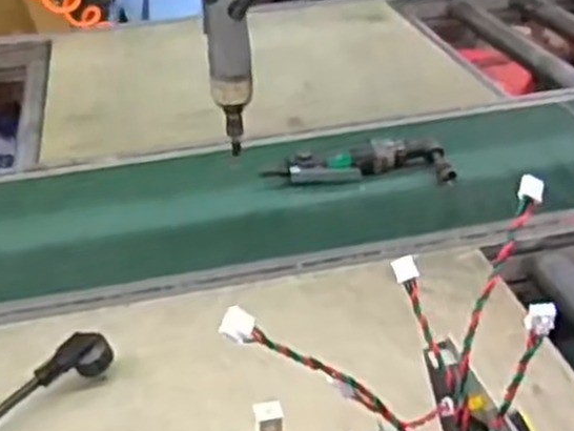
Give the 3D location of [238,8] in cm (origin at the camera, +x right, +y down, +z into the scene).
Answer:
(-4.5, -18.9, 76.1)

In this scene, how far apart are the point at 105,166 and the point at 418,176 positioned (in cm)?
44.0

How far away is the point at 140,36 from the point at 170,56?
0.606 feet

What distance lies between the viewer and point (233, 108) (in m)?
0.851

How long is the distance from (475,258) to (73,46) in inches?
40.50

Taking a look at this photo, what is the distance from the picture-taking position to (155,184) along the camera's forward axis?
1.103m

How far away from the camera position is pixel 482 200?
40.81 inches

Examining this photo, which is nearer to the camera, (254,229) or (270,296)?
(270,296)

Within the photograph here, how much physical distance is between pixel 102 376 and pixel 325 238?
1.136 feet

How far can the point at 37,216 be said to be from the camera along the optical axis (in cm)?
104.8

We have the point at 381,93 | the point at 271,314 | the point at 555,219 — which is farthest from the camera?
the point at 381,93

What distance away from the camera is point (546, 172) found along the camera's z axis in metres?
1.073

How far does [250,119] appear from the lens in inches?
49.96

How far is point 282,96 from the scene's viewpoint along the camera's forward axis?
1.351m

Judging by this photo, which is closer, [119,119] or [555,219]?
[555,219]

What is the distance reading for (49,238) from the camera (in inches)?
40.02

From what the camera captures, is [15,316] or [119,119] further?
[119,119]

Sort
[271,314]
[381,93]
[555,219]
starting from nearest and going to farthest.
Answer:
[271,314]
[555,219]
[381,93]

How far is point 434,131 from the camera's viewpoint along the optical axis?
1127 millimetres

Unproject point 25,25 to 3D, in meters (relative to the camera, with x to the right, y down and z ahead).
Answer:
(-0.876, -0.636, 2.788)

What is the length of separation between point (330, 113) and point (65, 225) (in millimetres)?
482

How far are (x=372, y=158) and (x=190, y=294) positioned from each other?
1.086 feet

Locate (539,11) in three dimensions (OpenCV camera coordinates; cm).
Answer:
(57.5, -46.5, 189.6)
